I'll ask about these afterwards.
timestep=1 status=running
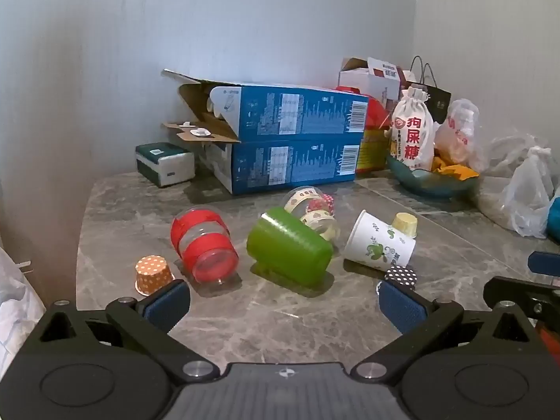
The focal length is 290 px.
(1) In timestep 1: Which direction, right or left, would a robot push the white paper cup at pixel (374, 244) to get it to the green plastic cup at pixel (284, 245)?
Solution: left
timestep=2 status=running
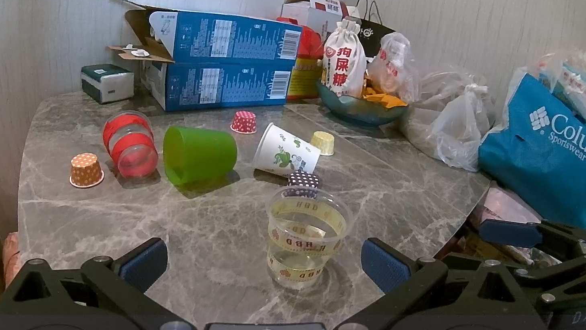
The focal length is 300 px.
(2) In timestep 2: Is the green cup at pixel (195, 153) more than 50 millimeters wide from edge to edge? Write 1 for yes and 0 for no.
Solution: 1
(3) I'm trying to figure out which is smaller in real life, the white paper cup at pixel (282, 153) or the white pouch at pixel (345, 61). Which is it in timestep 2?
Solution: the white paper cup
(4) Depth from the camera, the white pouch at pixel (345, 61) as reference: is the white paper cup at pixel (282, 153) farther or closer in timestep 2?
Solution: closer
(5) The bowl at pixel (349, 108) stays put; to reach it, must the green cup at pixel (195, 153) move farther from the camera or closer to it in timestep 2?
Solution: farther
